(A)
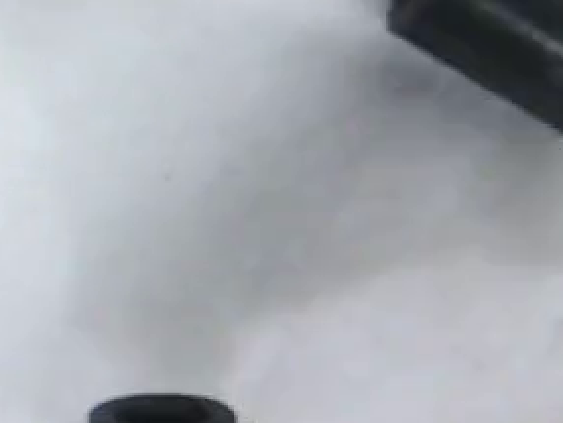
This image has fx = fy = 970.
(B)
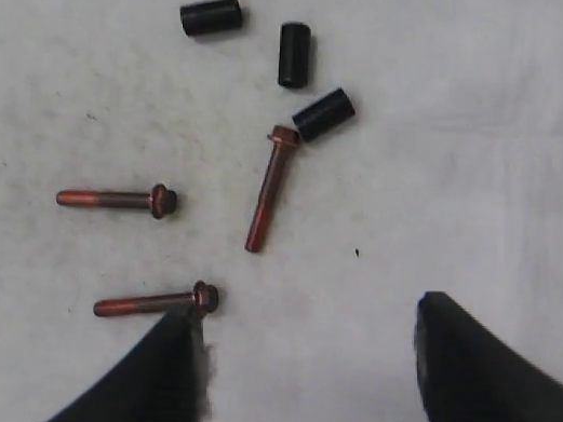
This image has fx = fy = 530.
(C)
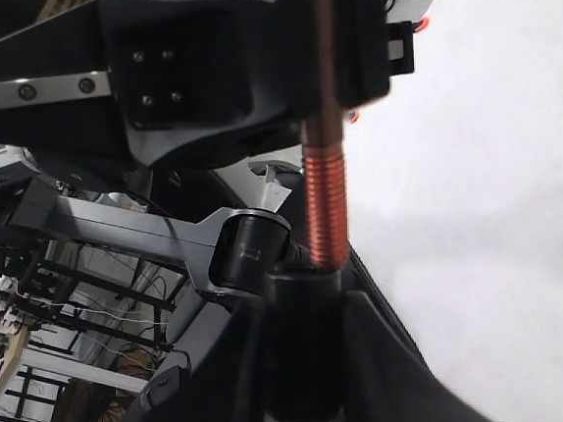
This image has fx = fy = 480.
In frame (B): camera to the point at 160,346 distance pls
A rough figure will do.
Approximately 10 cm.
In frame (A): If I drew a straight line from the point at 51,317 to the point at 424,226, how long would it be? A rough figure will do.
6 cm or so.
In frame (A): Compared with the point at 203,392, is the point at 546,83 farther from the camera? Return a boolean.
false
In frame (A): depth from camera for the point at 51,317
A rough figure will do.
About 14 cm.
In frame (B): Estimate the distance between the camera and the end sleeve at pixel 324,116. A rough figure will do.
29 cm or so.
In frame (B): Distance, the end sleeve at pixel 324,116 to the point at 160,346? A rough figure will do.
Close to 22 cm.
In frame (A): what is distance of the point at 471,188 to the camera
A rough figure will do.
Looks like 14 cm.
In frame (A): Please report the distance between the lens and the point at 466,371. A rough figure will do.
Depth: 15 cm.
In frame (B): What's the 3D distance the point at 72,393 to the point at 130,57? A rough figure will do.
The distance is about 20 cm.
